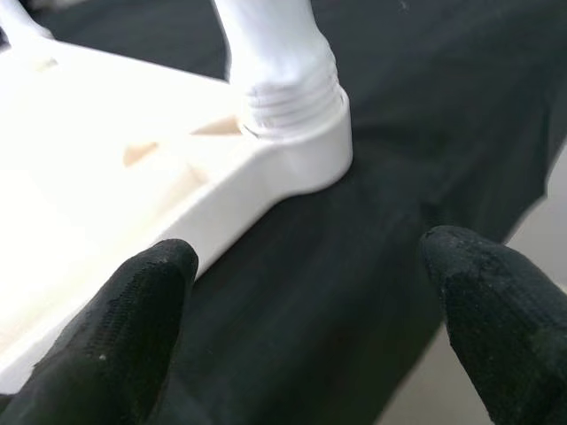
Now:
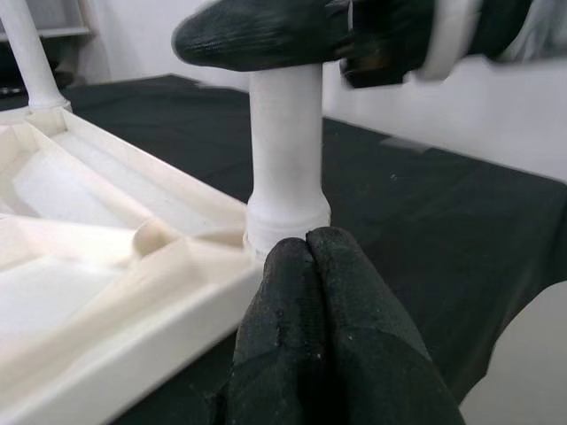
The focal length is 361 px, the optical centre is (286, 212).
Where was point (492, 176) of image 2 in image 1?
out of view
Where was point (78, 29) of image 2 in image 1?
out of view
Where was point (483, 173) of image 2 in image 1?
out of view
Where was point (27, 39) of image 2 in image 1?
out of view
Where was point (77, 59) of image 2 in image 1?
out of view
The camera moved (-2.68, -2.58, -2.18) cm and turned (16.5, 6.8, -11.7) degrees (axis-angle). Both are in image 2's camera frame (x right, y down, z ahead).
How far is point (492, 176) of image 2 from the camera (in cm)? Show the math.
In image 1: out of view, so can't triangulate
Depth ~ 41.7 cm
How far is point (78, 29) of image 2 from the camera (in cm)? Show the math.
In image 1: out of view, so can't triangulate
Depth ~ 94.0 cm
